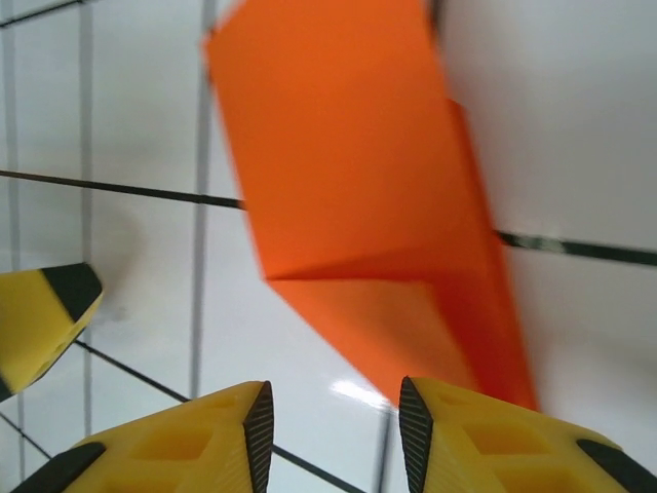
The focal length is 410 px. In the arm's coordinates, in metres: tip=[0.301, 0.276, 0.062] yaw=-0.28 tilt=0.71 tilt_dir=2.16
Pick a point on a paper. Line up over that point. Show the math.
Paper: pixel (338, 174)
Where the gripper would land: (406, 357)
Offset right in the picture ~ -0.022 m
Offset up in the picture ~ 0.058 m
Picture right, in the arm's axes = (cos(yaw), sin(yaw)) = (cos(-0.28), sin(-0.28)) = (0.961, -0.276)
Picture up, in the arm's axes = (-sin(yaw), cos(yaw)) = (0.276, 0.961)
Move = offset right * picture right + offset up * picture up = -0.022 * (0.961, -0.276) + 0.058 * (0.276, 0.961) = (-0.005, 0.062) m
New position = tip + move = (0.301, 0.276) + (-0.005, 0.062) = (0.296, 0.338) m
Length of the move = sqrt((-0.005)**2 + 0.062**2) = 0.062 m
Lined up already (within 0.02 m)? 0.062 >= 0.02, so no
